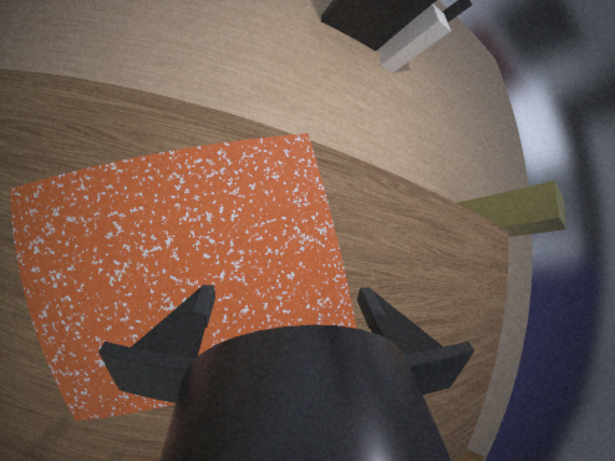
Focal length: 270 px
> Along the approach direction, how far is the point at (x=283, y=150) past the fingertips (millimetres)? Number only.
196
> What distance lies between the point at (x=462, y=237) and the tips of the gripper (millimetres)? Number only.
443
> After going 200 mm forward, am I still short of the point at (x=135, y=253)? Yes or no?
no
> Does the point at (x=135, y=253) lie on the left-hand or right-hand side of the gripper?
left
